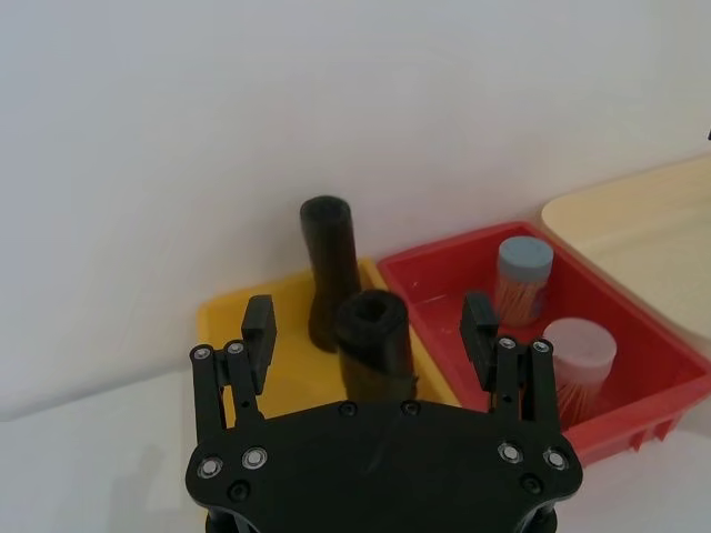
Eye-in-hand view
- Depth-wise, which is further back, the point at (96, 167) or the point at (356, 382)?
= point at (96, 167)
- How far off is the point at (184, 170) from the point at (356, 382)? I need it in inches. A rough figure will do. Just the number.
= 9
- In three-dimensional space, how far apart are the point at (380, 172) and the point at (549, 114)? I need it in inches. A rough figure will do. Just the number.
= 8
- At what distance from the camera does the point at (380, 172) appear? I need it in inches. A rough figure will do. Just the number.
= 16
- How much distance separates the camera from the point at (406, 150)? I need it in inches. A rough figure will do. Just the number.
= 16
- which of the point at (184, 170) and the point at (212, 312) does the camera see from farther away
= point at (212, 312)
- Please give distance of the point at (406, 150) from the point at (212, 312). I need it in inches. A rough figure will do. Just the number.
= 10
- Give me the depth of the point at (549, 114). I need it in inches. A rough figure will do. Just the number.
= 18
